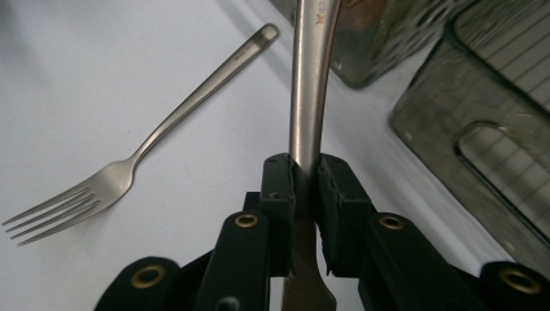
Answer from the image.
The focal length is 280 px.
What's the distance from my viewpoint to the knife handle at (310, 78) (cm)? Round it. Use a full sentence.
The depth of the knife handle at (310, 78) is 9 cm.
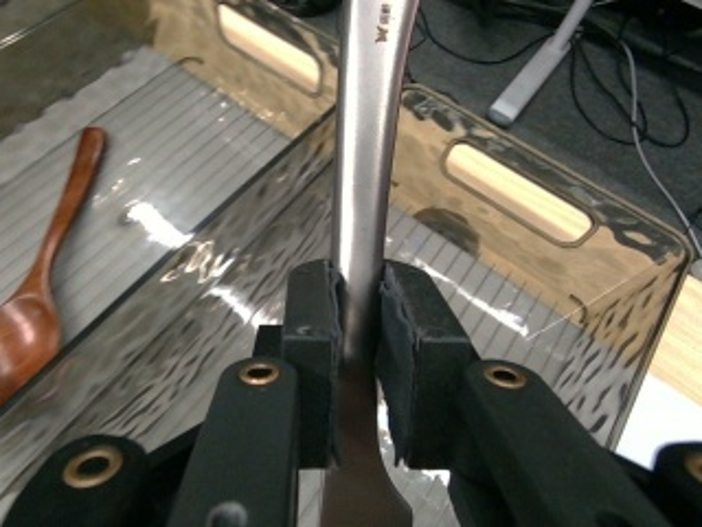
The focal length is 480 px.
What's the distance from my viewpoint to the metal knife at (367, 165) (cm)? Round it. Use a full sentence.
The depth of the metal knife at (367, 165) is 9 cm.
